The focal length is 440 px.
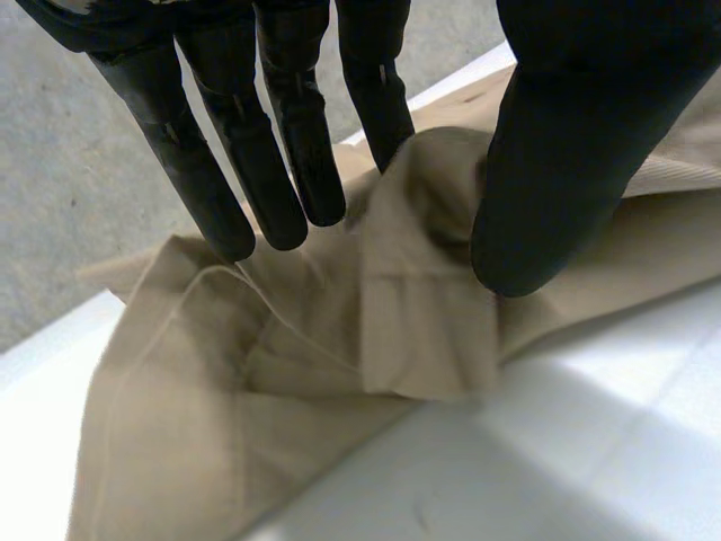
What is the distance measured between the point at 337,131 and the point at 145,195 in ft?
0.886

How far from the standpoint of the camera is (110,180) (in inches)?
19.94

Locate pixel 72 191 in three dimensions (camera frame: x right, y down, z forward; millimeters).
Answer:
(-323, -93, 490)

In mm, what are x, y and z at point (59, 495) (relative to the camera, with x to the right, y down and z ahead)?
(-172, 126, 249)

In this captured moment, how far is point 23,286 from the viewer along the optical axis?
484mm

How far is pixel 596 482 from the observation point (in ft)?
0.529

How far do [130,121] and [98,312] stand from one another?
22.1 cm

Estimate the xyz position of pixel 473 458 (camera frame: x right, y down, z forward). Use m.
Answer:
(0.046, 0.076, 0.181)

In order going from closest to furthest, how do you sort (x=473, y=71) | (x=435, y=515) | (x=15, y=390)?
(x=435, y=515) < (x=15, y=390) < (x=473, y=71)

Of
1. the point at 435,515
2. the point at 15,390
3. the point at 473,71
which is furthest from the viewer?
the point at 473,71

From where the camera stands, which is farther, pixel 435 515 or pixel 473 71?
pixel 473 71

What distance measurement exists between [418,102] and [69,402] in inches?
21.70

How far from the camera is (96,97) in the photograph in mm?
484

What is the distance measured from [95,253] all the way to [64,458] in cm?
30.2

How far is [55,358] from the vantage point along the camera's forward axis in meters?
0.404

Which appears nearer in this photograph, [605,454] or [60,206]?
[605,454]

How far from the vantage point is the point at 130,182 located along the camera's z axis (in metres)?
0.516

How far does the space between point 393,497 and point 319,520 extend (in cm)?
3.2

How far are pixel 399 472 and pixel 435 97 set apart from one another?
554mm

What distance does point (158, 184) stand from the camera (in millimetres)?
531

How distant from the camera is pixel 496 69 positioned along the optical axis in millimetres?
621

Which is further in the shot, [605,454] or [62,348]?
[62,348]

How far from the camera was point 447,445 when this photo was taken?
18.9 cm
